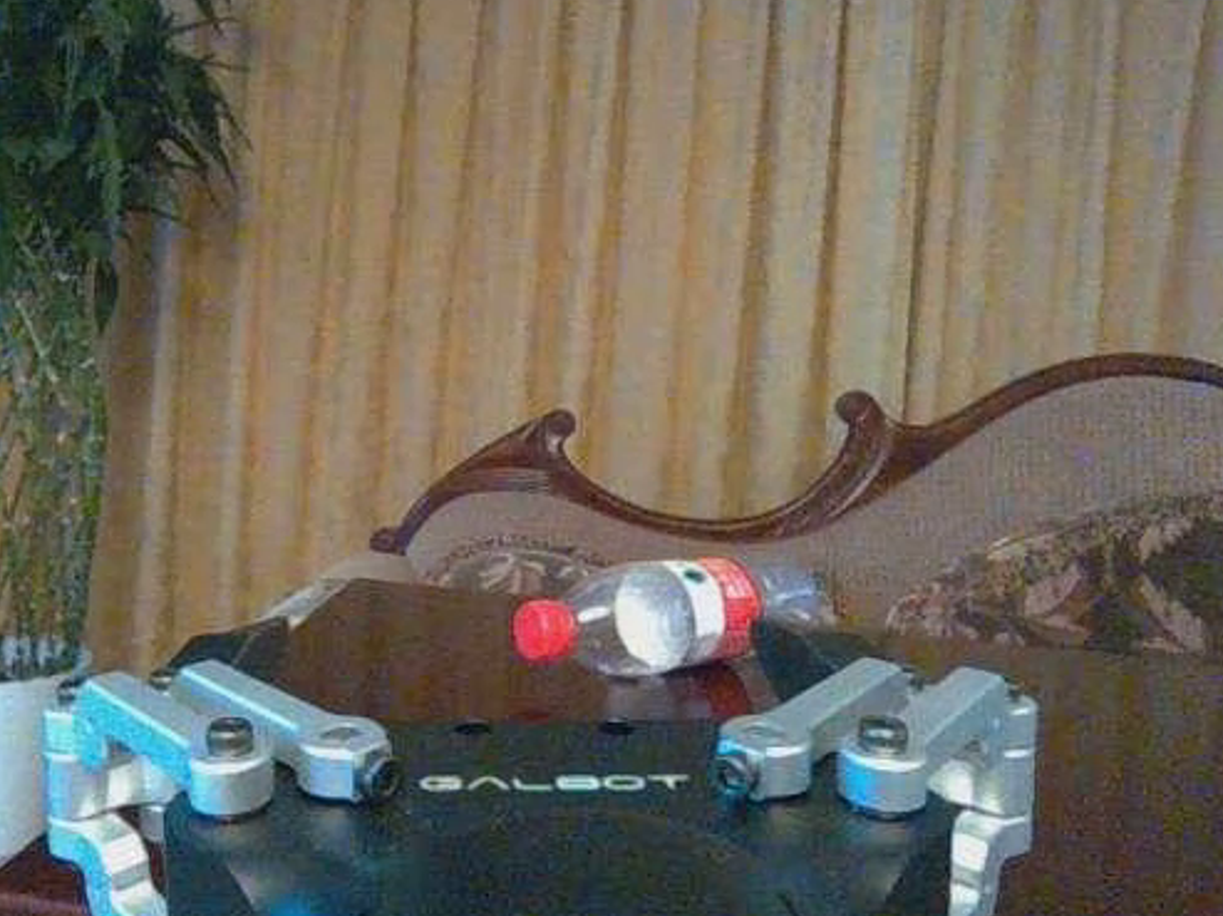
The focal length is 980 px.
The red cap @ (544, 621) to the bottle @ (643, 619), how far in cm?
Roughly 7.7 cm in a straight line.
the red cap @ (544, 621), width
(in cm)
About 3.3 cm across.
